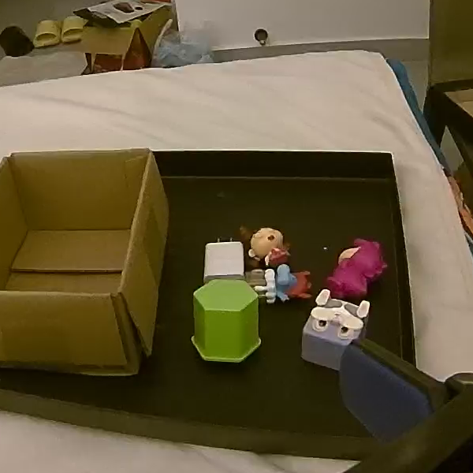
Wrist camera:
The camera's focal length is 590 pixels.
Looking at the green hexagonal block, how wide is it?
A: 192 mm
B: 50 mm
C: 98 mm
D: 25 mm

B

